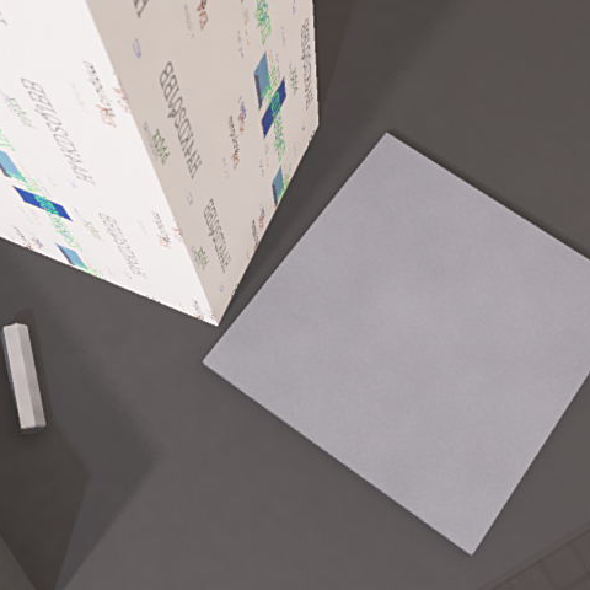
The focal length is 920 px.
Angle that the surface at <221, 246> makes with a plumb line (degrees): 0
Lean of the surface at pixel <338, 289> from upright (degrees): 90
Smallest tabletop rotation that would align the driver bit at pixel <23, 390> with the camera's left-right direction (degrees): 75
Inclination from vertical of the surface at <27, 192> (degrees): 0
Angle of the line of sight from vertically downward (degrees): 20
